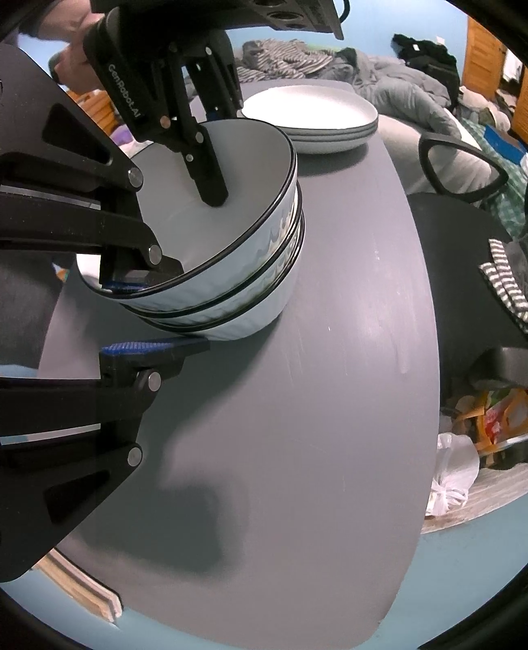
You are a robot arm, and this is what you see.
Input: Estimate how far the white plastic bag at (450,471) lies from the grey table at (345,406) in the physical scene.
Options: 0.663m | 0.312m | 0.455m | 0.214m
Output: 0.455m
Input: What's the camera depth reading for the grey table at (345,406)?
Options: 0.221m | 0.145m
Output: 0.145m
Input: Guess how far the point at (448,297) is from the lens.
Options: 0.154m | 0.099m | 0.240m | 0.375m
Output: 0.375m
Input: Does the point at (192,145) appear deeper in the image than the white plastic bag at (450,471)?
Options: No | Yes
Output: No
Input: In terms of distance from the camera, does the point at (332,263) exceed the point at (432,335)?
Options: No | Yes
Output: Yes
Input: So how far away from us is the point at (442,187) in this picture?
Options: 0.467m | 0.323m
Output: 0.467m
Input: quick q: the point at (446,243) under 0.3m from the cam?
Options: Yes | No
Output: No
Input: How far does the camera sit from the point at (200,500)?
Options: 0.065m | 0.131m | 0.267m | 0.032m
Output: 0.131m
